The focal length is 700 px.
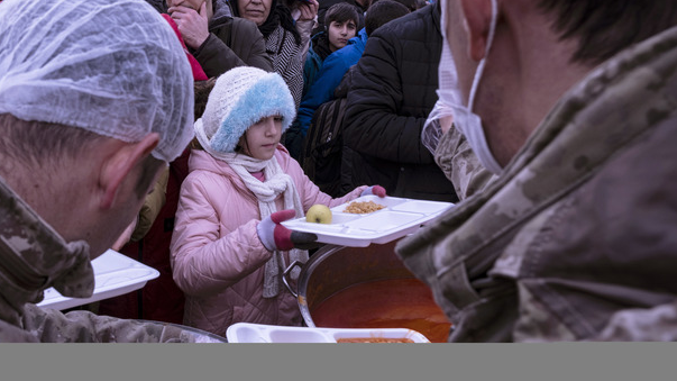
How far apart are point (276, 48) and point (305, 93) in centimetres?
48

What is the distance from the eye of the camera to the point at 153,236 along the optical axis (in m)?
3.49

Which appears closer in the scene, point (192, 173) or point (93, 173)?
point (93, 173)

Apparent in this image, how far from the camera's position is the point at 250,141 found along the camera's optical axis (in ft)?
11.7

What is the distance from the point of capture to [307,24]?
7003 mm

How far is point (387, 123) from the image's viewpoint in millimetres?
4030

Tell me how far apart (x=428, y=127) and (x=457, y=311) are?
2.70m

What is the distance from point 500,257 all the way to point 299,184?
9.75 ft

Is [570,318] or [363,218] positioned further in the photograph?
[363,218]

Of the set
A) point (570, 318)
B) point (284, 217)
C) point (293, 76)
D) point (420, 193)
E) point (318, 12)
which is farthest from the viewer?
point (318, 12)

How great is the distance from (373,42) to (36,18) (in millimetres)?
2903

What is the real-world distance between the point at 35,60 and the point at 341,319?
85.6 inches

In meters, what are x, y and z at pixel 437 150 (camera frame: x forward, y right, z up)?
(2.95, 0.41, 0.17)

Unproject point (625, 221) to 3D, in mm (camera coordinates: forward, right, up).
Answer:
(825, 321, -34)

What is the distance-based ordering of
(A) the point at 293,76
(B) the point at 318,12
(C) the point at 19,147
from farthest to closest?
(B) the point at 318,12 > (A) the point at 293,76 > (C) the point at 19,147

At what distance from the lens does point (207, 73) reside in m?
4.10

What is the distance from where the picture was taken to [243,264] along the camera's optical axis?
121 inches

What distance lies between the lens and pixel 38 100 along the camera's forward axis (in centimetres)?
128

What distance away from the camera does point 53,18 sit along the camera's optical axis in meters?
1.37

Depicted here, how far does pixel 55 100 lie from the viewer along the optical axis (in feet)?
4.24

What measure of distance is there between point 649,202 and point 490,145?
1.43ft

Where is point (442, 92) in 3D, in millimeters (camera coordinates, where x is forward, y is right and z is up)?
(1383, 203, 192)
